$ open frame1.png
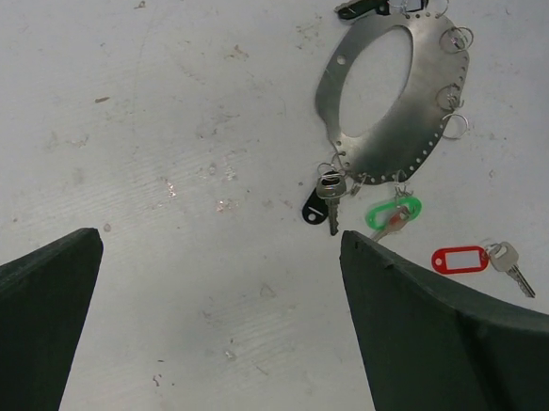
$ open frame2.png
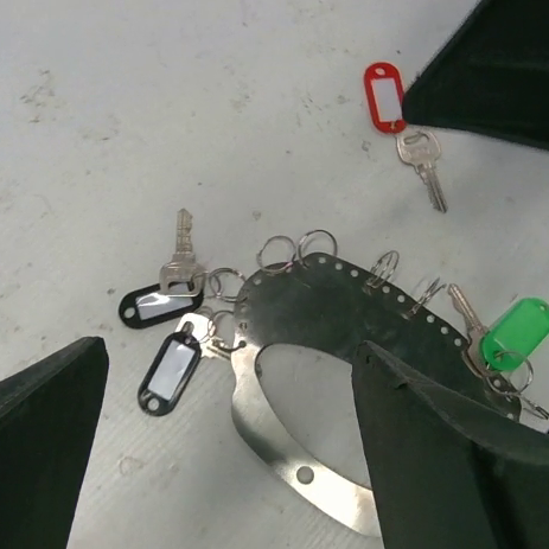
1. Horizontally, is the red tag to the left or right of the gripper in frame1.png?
right
